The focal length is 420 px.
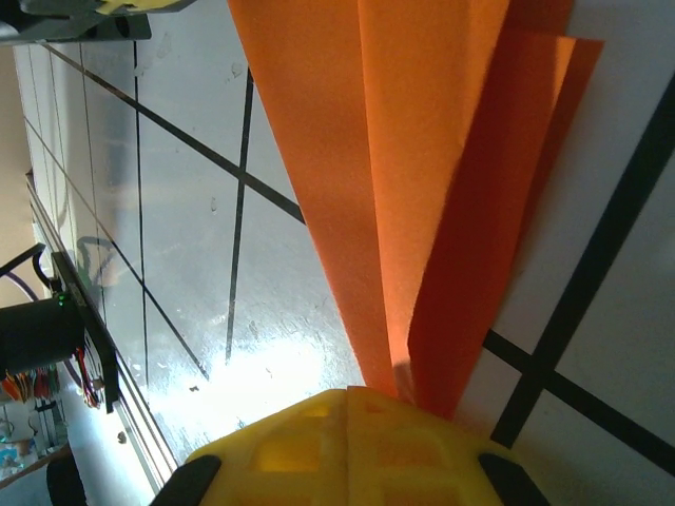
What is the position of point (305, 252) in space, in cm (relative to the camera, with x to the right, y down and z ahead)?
(-0.9, -0.1, 11.4)

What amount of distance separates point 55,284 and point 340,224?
0.453 meters

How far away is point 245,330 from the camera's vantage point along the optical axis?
0.492ft

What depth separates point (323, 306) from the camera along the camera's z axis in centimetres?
11.2

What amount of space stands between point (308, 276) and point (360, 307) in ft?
0.078

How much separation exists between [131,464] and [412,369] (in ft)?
1.222

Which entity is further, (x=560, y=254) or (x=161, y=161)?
(x=161, y=161)

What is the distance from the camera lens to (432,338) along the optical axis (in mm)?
80

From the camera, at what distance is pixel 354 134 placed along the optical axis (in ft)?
0.293

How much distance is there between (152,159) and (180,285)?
0.059 metres

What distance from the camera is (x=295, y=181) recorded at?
0.350 feet

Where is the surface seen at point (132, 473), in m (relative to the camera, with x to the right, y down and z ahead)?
(-0.180, 0.190, 0.363)

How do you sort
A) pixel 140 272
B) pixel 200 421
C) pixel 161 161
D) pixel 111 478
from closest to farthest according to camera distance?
pixel 161 161 < pixel 200 421 < pixel 140 272 < pixel 111 478

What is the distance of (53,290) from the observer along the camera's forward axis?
1.431ft

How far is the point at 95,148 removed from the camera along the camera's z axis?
10.52 inches

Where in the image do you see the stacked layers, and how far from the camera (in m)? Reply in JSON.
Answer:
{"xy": [421, 190], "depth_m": 0.074}

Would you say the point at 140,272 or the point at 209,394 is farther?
the point at 140,272

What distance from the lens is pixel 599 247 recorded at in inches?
2.34
